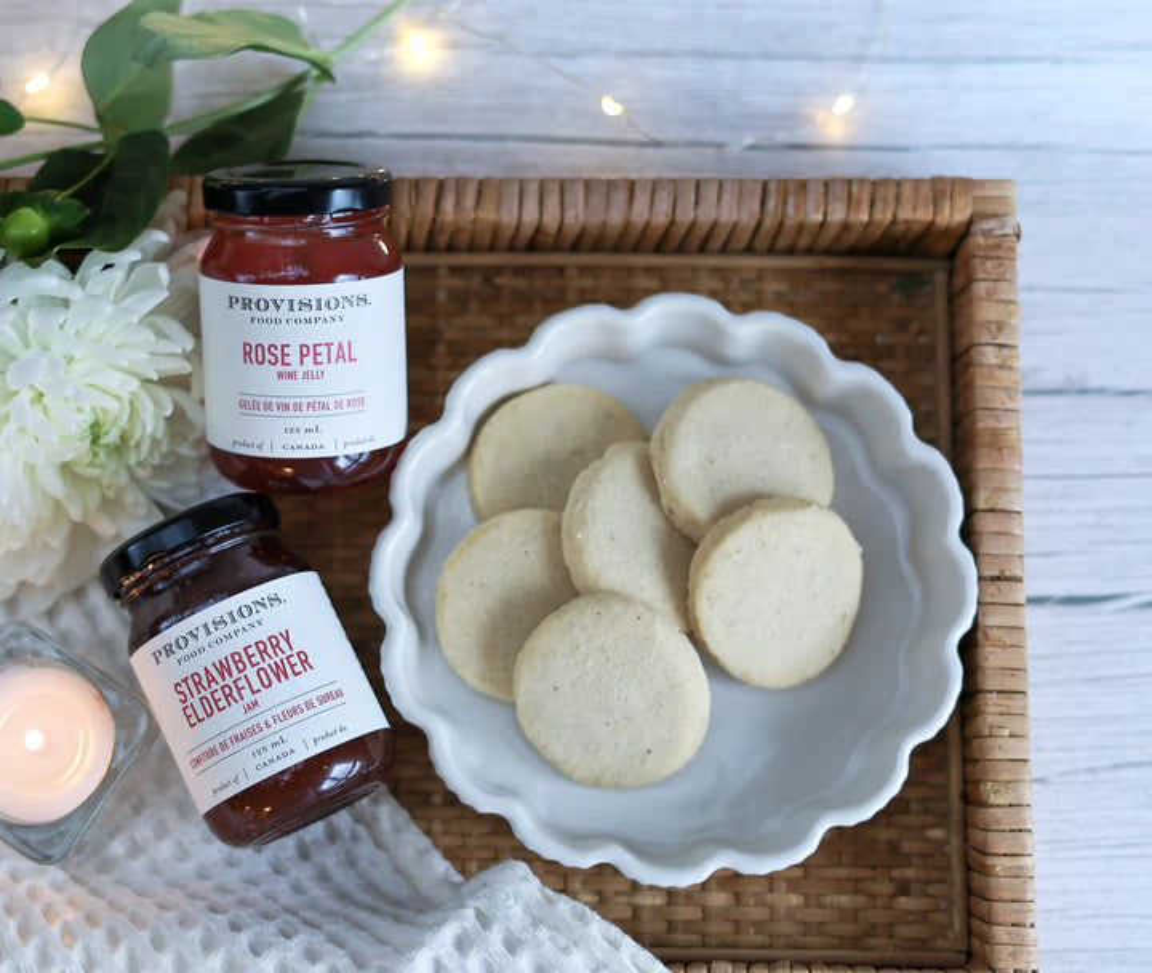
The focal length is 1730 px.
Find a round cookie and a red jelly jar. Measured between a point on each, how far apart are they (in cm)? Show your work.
Round cookie: pixel (612, 693), depth: about 49.6 cm
Red jelly jar: pixel (248, 669), depth: about 47.2 cm
Difference in the image plane: about 10.0 cm
Depth difference = 49.6 - 47.2 = 2.4 cm
Straight-line distance = sqrt(difference in the image plane^2 + depth difference^2) = sqrt(10.0^2 + 2.4^2) = 10.3 cm
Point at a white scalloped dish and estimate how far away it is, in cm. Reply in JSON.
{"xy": [749, 727], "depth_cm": 52.5}
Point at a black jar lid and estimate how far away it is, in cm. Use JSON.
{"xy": [296, 189], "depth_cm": 46.0}
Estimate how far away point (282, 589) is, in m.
0.479
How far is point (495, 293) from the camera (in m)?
0.547
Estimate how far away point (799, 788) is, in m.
0.520
